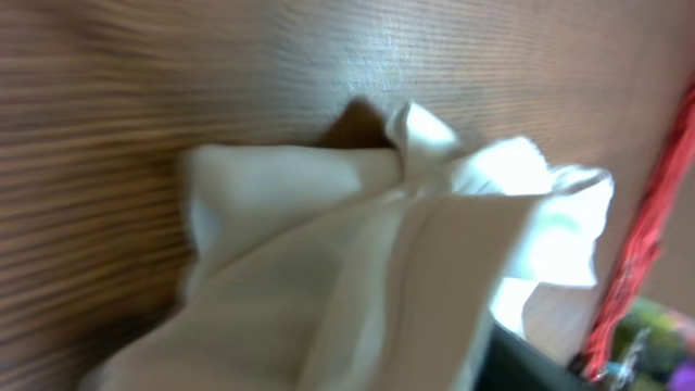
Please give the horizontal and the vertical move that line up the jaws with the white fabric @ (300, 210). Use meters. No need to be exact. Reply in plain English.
To line the gripper up with the white fabric @ (300, 210), it should move 0.01 m to the left and 0.03 m up.

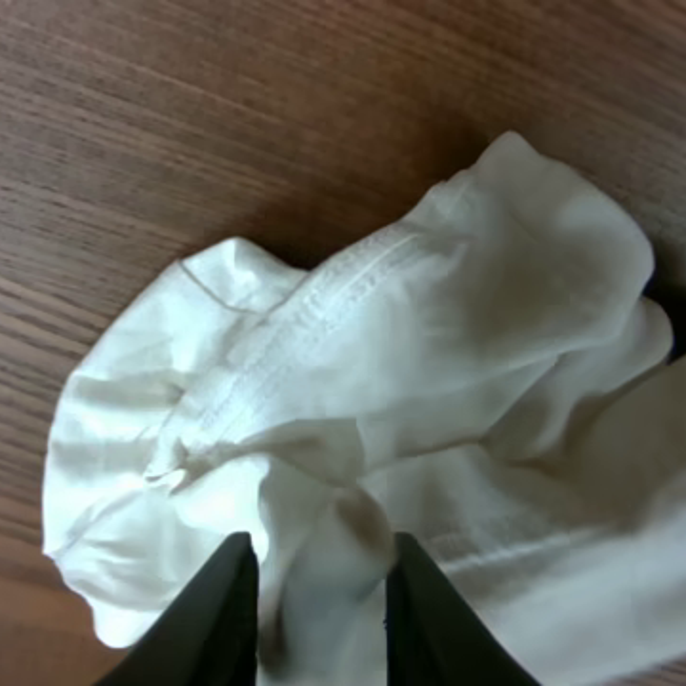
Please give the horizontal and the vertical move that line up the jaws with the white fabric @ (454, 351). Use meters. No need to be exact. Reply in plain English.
To line the gripper up with the white fabric @ (454, 351), it should move 0.03 m to the right and 0.01 m up.

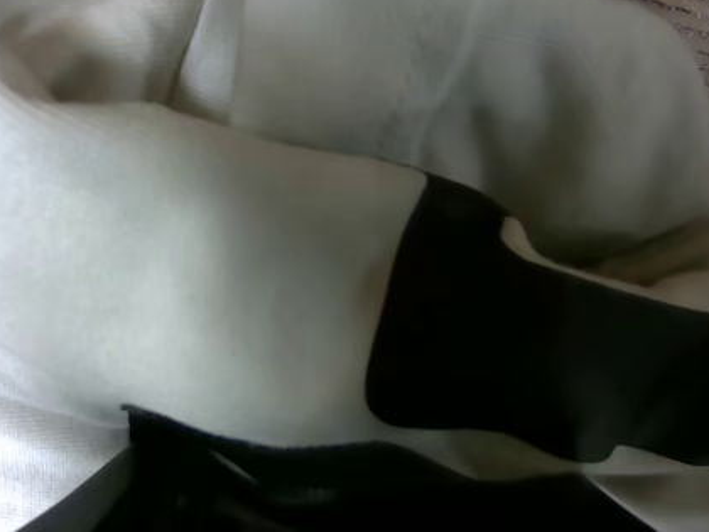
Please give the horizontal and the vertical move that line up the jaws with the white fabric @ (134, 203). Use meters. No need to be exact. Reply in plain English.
To line the gripper up with the white fabric @ (134, 203), it should move 0.02 m to the left and 0.05 m up.

